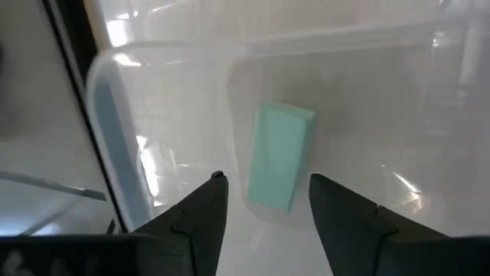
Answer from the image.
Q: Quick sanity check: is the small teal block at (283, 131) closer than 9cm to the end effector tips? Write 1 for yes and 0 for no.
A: 1
